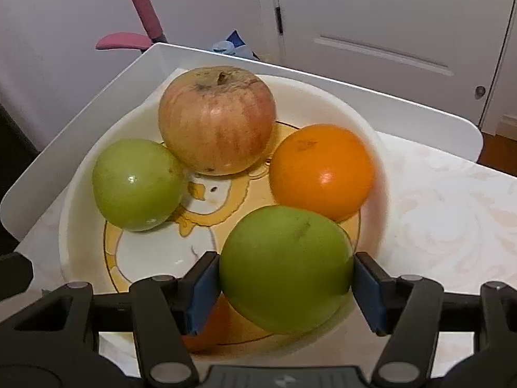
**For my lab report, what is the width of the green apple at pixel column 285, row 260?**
Maybe 0.044 m.

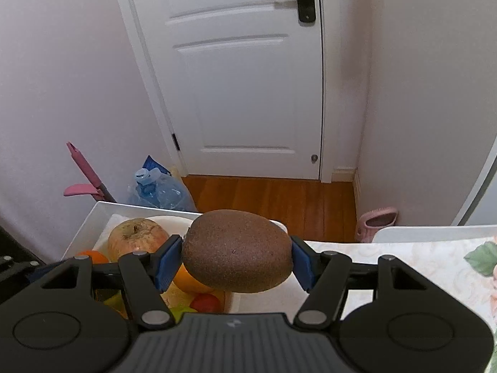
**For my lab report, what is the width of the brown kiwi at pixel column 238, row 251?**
Maybe 0.052 m.

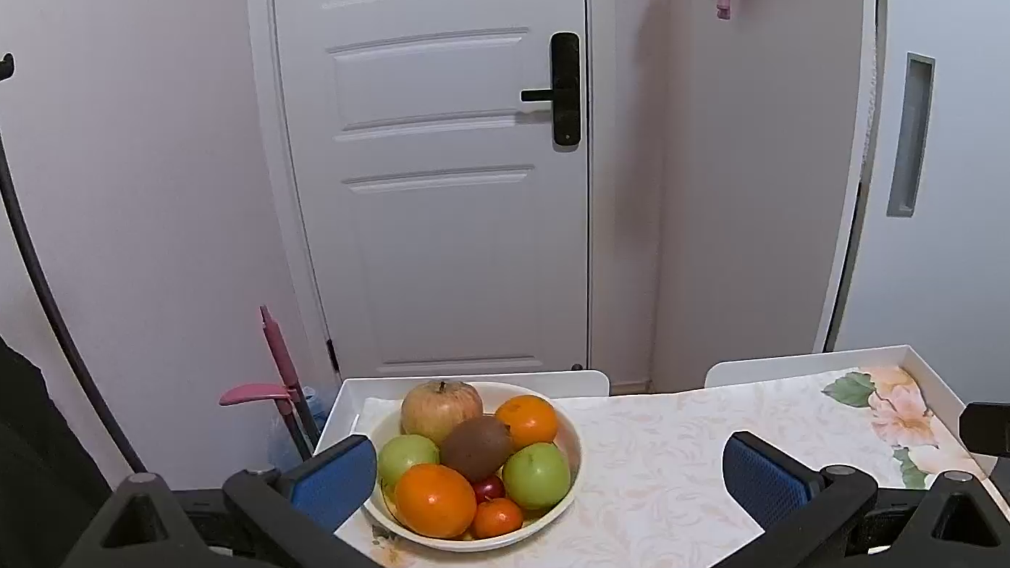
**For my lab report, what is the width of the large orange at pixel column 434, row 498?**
Maybe 0.060 m.

